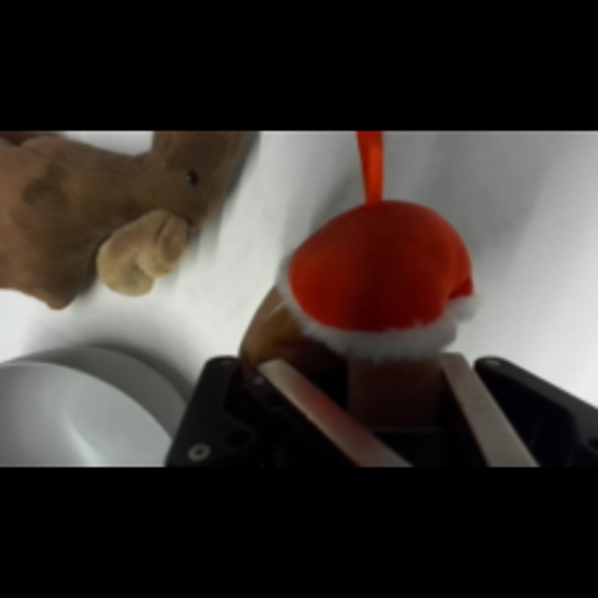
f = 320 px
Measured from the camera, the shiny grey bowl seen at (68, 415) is 268 millimetres away.
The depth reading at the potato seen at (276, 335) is 122 millimetres.
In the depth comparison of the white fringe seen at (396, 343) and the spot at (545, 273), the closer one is the white fringe seen at (396, 343).
